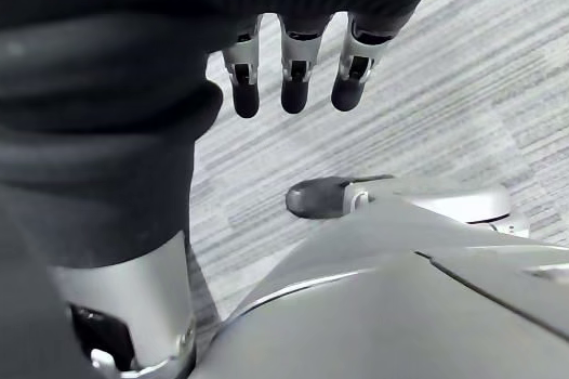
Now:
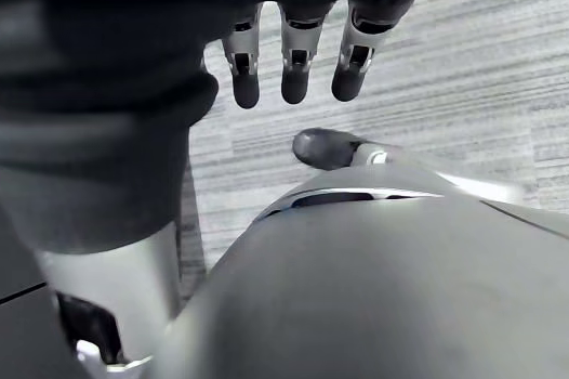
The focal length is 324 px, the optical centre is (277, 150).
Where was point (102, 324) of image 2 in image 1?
on the gripper
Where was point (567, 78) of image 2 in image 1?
[514, 66]
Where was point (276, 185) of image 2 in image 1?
[283, 248]
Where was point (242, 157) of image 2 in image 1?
[242, 230]
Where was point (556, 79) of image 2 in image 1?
[505, 70]
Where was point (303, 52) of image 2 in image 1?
moved
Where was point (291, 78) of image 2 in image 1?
moved
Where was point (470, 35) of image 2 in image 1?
[412, 56]
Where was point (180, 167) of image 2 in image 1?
on the gripper
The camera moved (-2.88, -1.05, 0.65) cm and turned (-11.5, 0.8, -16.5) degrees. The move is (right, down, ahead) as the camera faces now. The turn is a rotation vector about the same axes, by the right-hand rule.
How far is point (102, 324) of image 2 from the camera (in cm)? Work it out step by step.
Match in image 1: it moves with the camera, so can't triangulate
Depth ~ 7.0 cm
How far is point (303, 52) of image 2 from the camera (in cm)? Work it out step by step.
Match in image 1: it moved, so can't triangulate
Depth ~ 14.5 cm
